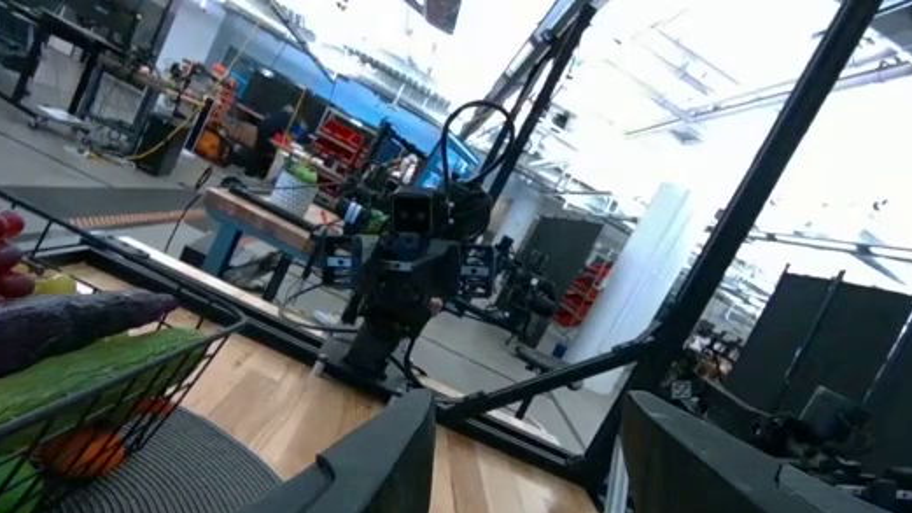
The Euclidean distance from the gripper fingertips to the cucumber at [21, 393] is 12 inches.
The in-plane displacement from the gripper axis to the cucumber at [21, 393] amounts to 10 inches to the left and 3 inches down.
